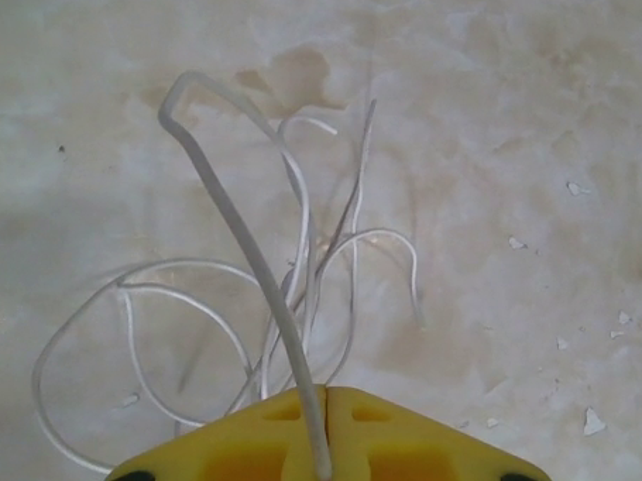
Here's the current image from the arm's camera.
viewer distance to the spot at pixel <611, 83>: 0.302 meters
viewer distance to the spot at pixel <154, 127>: 0.191 meters
viewer distance to the spot at pixel <538, 195>: 0.269 meters
viewer distance to the spot at pixel <233, 222>: 0.201 meters
viewer distance to the spot at pixel <574, 298>: 0.274 meters
